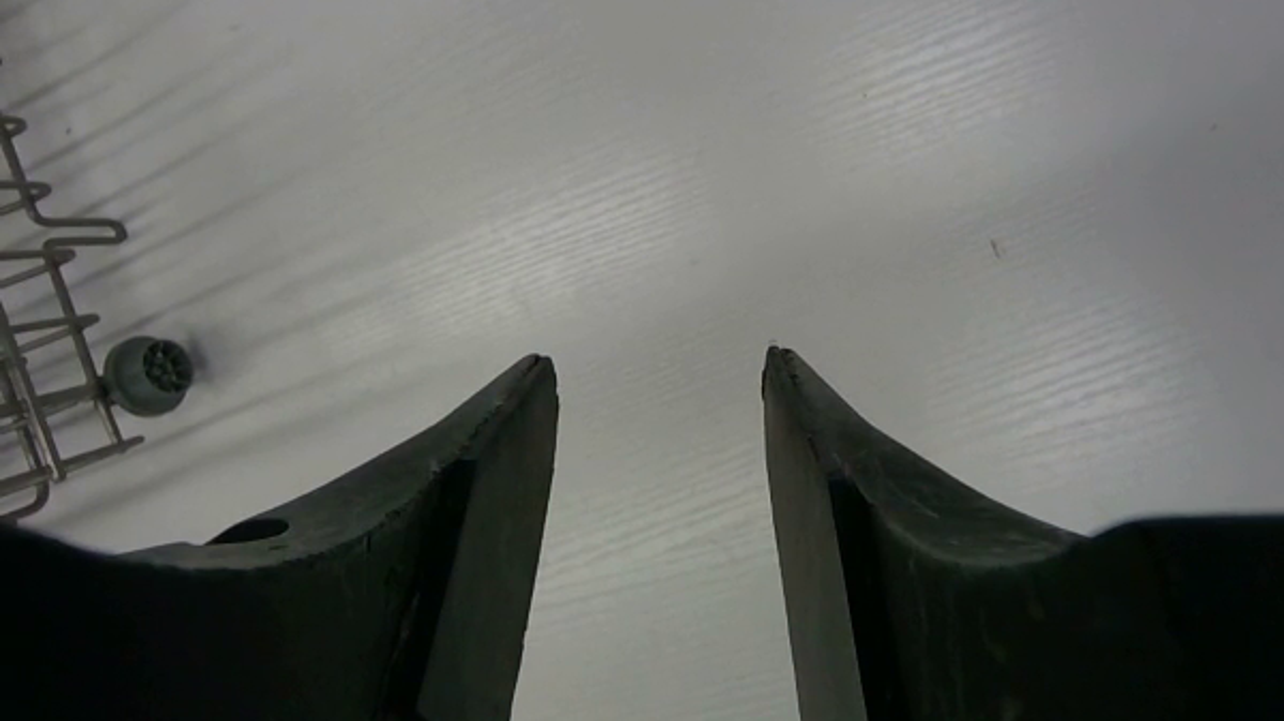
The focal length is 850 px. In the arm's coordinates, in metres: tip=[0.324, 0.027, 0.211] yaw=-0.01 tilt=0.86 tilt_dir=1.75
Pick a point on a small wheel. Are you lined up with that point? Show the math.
Small wheel: pixel (150, 373)
Where the gripper would land, going straight down: (778, 292)
Gap right in the image ≈ -0.262 m
Gap up in the image ≈ -0.034 m
Image right, in the arm's axes = (cos(yaw), sin(yaw)) = (cos(-0.01), sin(-0.01)) = (1.000, -0.010)
Image up, in the arm's axes = (-sin(yaw), cos(yaw)) = (0.010, 1.000)
Move = gap right × image right + gap up × image up = -0.262 × (1.000, -0.010) + (-0.034) × (0.010, 1.000) = (-0.262, -0.031) m
New position = tip + move = (0.324, 0.027) + (-0.262, -0.031) = (0.062, -0.004) m
Distance to move = √((-0.262)² + (-0.031)²) = 0.264 m
Lined up (within 0.02 m)? 0.264 ≥ 0.02, so no
